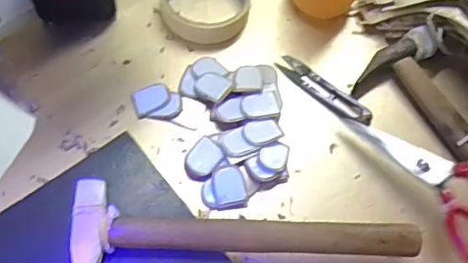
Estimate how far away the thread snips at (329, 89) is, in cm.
48.9
